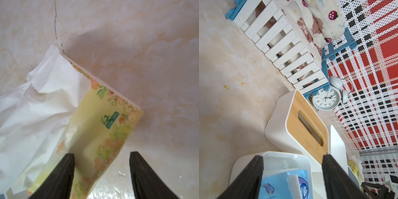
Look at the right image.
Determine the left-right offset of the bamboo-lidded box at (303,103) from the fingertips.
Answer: Best guess: 2.8 centimeters to the right.
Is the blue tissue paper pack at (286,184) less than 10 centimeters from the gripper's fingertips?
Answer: Yes.
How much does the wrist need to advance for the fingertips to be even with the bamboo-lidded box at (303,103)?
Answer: It's 18.0 centimeters.
